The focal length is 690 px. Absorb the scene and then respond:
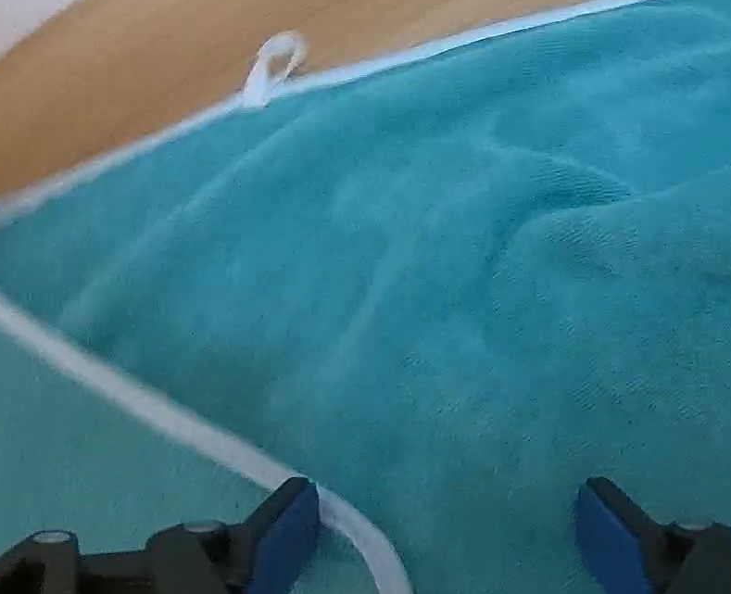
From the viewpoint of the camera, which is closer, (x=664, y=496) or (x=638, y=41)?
(x=664, y=496)

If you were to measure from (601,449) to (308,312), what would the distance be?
8.6cm

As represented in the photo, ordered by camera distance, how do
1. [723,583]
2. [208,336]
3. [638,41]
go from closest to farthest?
[723,583], [208,336], [638,41]

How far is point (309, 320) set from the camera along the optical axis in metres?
0.190

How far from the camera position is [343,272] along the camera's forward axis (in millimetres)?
196

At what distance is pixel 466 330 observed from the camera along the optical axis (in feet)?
0.601

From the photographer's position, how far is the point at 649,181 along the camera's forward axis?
0.648 ft

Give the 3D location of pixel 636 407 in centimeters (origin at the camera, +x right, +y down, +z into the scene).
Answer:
(6.9, 2.8, 16.7)

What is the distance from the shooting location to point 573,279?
0.185 m

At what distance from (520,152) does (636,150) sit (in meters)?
0.038

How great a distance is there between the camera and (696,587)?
7.3 centimetres

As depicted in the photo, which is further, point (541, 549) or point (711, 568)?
point (541, 549)

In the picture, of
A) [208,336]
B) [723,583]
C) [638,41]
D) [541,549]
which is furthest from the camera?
[638,41]

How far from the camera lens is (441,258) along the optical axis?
0.193 m

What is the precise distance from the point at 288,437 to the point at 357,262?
0.054 m

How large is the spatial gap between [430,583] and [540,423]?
49 mm

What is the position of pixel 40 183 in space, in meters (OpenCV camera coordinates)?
(-0.120, -0.042, 0.230)

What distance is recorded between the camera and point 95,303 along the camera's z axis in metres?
0.199

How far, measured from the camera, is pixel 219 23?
25.8 centimetres

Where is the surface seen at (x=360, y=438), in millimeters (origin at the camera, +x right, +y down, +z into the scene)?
(-2, 36, 173)

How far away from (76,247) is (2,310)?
32 millimetres

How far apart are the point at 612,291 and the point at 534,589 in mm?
83

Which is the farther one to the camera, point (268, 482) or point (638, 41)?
point (638, 41)
